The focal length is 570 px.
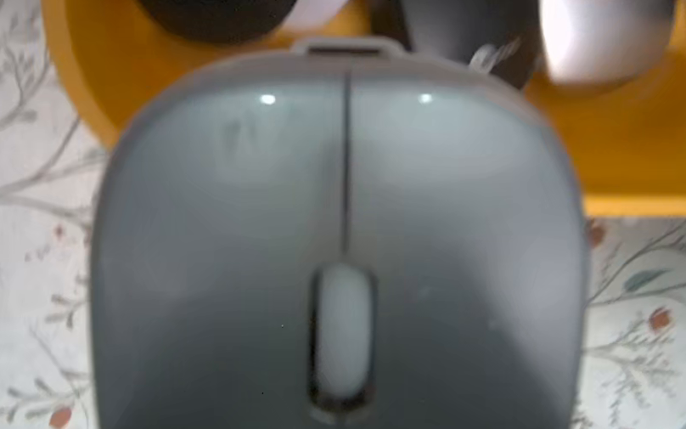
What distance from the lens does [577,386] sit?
0.069 metres

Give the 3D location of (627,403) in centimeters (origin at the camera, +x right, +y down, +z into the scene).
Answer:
(13.1, 7.9, 28.7)

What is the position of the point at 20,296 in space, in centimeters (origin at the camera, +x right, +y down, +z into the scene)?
(-11.9, 2.7, 21.3)

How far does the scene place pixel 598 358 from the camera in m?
0.275

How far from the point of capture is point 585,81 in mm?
201

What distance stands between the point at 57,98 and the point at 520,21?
15.9 centimetres

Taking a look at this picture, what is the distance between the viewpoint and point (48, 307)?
216 mm

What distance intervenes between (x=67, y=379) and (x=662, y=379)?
262mm

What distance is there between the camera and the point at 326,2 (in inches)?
6.62

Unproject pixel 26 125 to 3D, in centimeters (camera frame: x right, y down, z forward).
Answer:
(-11.1, -3.0, 19.3)

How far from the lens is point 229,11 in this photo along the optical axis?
0.505ft

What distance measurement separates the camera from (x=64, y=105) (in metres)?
0.193

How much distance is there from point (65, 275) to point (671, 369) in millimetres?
269

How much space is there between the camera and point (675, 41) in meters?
0.213

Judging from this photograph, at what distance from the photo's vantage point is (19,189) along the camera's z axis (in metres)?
0.200
